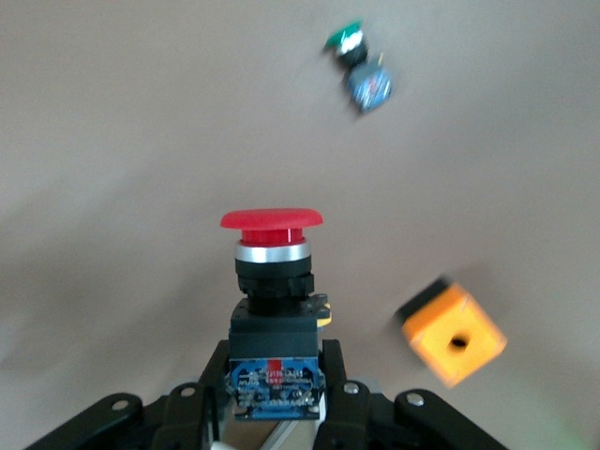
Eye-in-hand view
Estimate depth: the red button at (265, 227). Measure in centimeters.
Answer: It's roughly 14.0 centimeters from the lens.
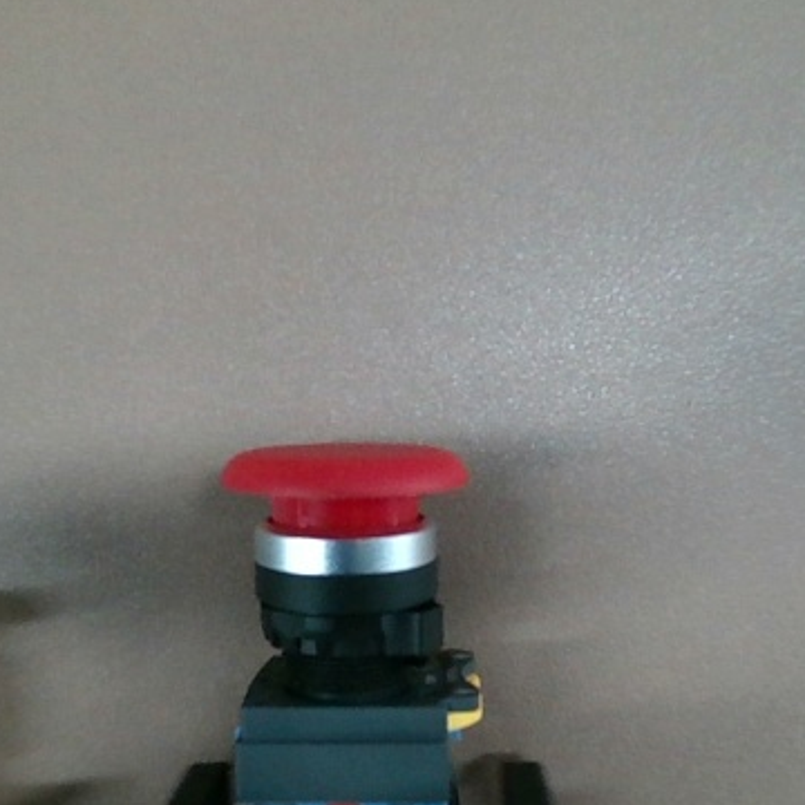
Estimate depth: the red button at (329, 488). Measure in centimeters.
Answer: It's roughly 13.8 centimeters from the lens.
